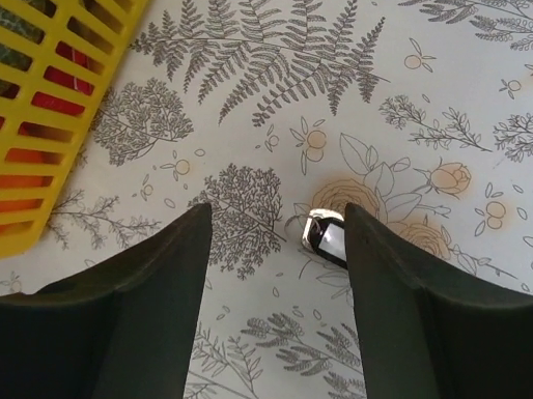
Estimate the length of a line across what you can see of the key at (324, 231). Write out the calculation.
True size ≈ 2.6 cm
Edges: (324, 208), (324, 258)
Size in the image = 258 - 208 = 50 px
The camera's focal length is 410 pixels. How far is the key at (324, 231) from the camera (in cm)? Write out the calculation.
Distance from the camera = focal length × true size / size in the image = 410 × 2.6 / 50 = 21.3 cm
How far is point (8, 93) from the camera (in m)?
0.189
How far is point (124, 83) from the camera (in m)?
0.260
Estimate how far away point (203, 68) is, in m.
0.248
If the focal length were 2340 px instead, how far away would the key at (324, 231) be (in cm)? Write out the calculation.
Distance from the camera = focal length × true size / size in the image = 2340 × 2.6 / 50 = 121.7 cm
